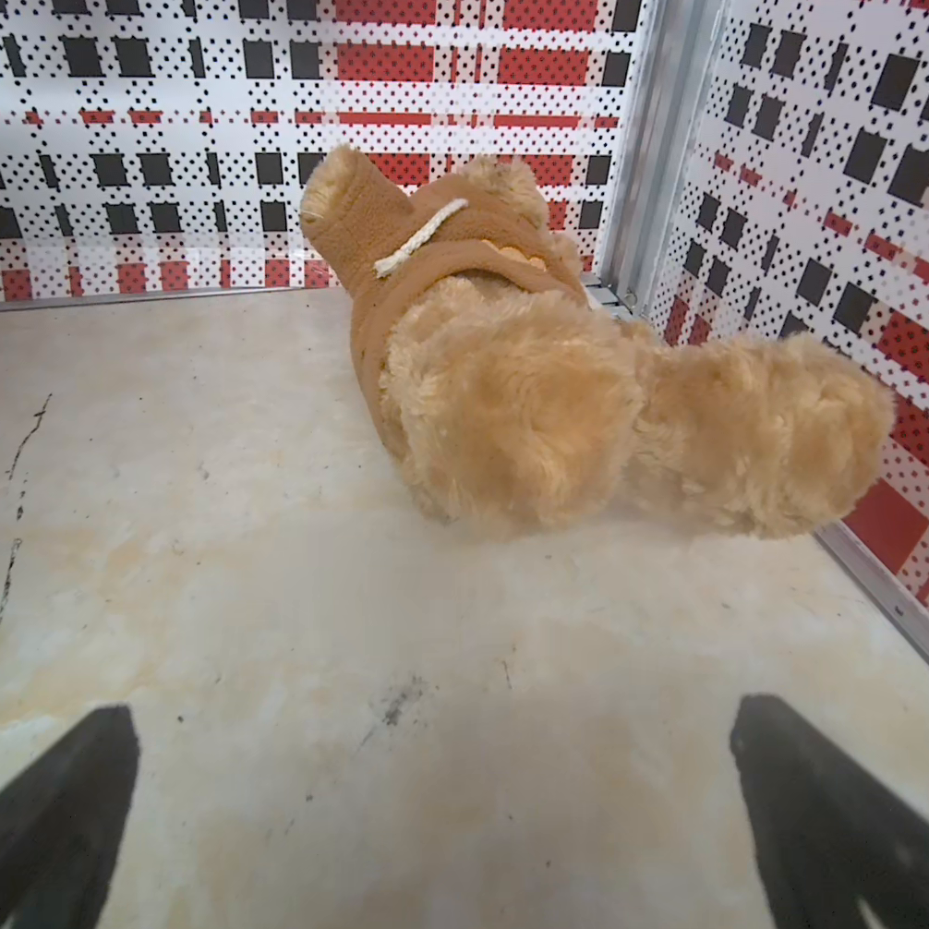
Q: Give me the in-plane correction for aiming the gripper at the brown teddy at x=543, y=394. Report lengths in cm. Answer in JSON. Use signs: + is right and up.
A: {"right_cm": 2.9, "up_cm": 1.7}
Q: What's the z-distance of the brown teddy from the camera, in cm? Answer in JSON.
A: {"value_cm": 16.2}
